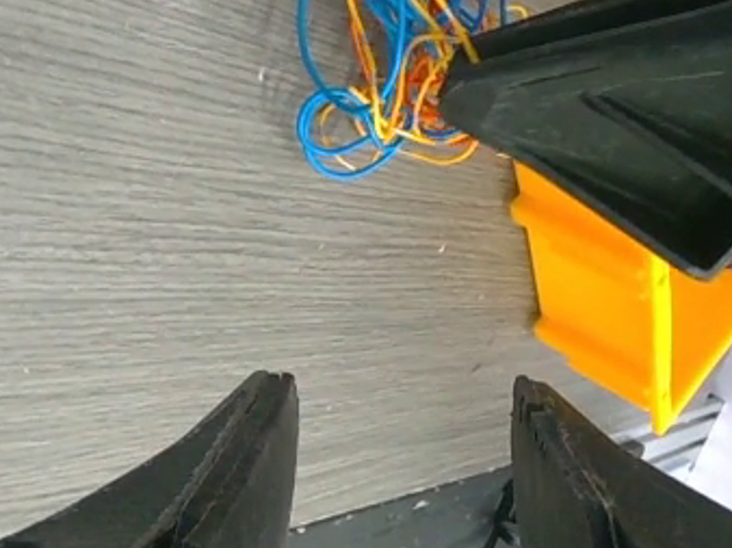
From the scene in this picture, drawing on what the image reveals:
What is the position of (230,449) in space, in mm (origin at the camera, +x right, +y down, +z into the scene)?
(-17, 22, 107)

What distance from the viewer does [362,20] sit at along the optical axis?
255 mm

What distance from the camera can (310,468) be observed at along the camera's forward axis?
0.345 meters

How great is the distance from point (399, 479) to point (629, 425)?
29.1 cm

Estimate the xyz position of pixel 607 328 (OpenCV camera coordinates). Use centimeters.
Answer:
(10.9, 2.5, 37.7)

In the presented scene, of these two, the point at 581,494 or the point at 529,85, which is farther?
the point at 529,85

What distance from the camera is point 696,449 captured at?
815mm

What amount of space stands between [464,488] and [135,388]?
247 mm

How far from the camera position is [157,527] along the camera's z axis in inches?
3.25

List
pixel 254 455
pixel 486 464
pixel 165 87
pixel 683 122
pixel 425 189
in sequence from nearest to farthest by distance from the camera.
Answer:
pixel 254 455 → pixel 683 122 → pixel 165 87 → pixel 425 189 → pixel 486 464

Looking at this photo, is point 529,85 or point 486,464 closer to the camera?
point 529,85

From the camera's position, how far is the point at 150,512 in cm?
8.7

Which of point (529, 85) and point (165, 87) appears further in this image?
point (165, 87)

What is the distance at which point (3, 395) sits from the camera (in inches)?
8.94

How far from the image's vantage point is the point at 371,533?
40.5 cm

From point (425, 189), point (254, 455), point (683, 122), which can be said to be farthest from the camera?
point (425, 189)

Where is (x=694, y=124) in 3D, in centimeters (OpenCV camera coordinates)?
(7.6, -3.5, 19.4)

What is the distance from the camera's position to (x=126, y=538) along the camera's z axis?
0.079m

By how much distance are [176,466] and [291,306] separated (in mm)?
193

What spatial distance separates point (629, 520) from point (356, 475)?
0.983 ft

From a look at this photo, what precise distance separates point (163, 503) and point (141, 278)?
0.530ft

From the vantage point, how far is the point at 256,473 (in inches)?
4.28

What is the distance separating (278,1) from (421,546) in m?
0.311
